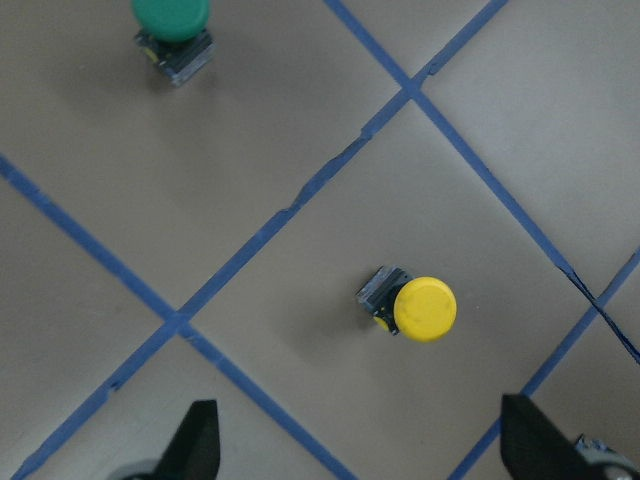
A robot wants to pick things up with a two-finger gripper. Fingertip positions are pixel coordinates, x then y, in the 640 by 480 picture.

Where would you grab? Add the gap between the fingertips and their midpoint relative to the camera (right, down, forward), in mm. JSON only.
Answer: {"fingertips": [[392, 347], [423, 258]], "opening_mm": 60, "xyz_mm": [55, 40, 298]}

